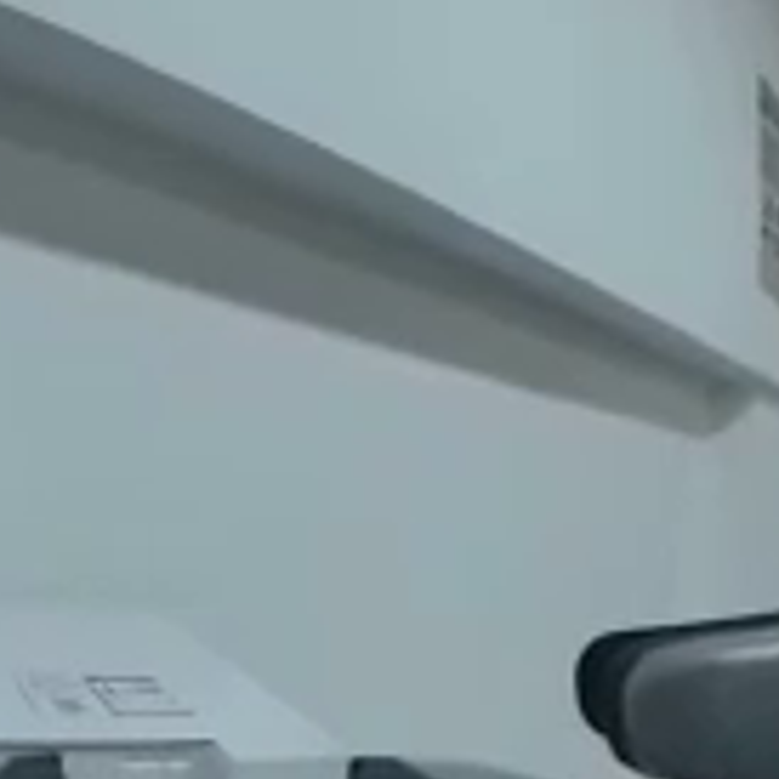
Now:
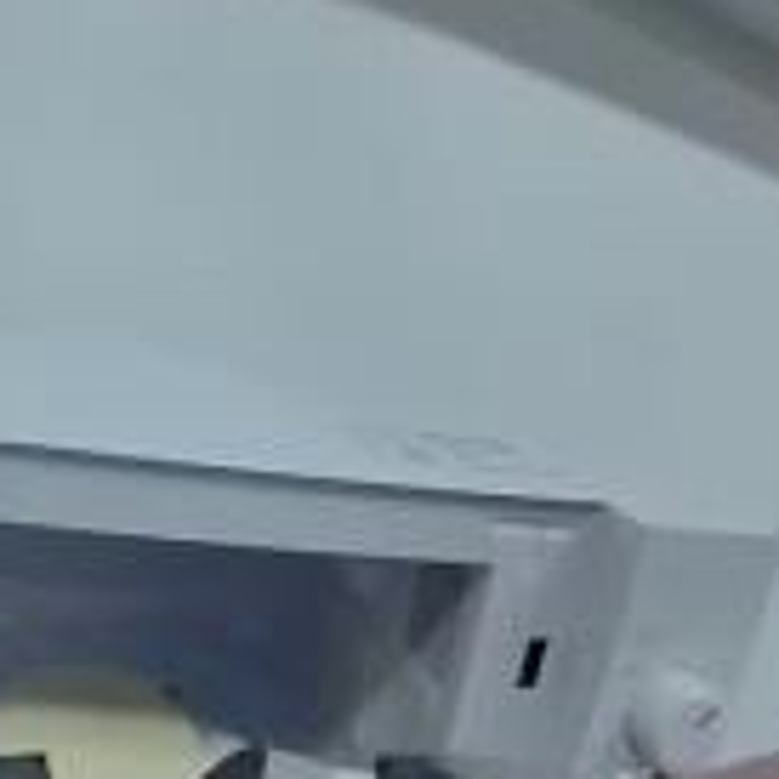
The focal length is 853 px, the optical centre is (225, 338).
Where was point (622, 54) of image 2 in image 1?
[312, 279]
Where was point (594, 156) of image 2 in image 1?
[286, 371]
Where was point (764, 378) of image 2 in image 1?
[459, 544]
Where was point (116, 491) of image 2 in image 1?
out of view
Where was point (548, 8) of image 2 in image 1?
[244, 246]
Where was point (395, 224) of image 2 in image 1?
[103, 447]
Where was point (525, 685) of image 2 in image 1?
out of view
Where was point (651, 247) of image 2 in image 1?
[342, 444]
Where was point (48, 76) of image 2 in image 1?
out of view
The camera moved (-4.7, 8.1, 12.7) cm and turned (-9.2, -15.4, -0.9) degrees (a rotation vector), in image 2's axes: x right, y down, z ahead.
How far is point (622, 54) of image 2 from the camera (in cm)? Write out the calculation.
Same point in image 1: (312, 279)
Lens distortion: too large to triangulate
Depth ≈ 93.4 cm
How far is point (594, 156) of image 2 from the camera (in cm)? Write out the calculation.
Same point in image 1: (286, 371)
Lens distortion: too large to triangulate
Depth ≈ 93.2 cm
